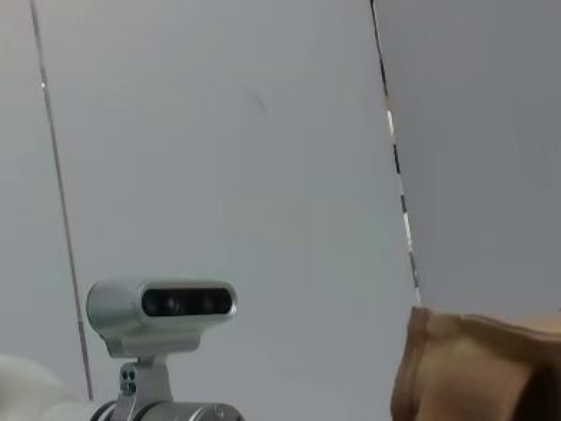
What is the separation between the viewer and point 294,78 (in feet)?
3.38

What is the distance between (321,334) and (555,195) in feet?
1.02

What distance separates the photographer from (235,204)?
98.8cm

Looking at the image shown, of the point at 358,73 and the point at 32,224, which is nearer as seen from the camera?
the point at 32,224

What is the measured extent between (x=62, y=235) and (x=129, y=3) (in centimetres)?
27.1

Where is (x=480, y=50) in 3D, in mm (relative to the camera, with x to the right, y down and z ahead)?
(206, -165, 921)

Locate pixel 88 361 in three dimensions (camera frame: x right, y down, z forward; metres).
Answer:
(-0.204, 0.161, 0.910)

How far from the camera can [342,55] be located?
1.06 metres

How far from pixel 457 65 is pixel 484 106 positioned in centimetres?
6.3

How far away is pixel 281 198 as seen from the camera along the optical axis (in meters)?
1.01

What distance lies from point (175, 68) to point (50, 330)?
32.2cm

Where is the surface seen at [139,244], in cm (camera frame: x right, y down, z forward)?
(-15.4, 3.7, 94.0)

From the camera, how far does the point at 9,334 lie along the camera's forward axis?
879mm

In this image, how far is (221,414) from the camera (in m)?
0.50

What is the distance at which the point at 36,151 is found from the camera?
0.91 meters

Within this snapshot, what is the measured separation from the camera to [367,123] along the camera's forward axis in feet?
3.48

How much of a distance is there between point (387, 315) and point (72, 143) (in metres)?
0.42

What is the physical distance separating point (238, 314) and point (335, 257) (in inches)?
5.48

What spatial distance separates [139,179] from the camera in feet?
3.11
